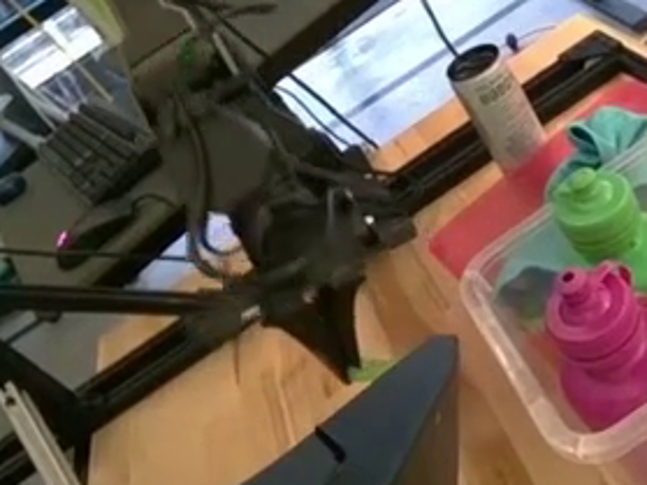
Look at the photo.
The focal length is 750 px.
> Guess how far pixel (360,96) is from the lens. In metres, please. Return JSON.
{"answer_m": 3.294}
> Range to pixel (119,465) in metres? Return JSON.
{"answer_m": 0.842}
> Work out how far pixel (66,42) is from the camera's viewpoint. In metres, please. Return JSON.
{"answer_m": 3.569}
> I'm trying to figure out if pixel (17,291) or pixel (24,172) is closer to the camera. Which? Return JSON.
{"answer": "pixel (17,291)"}
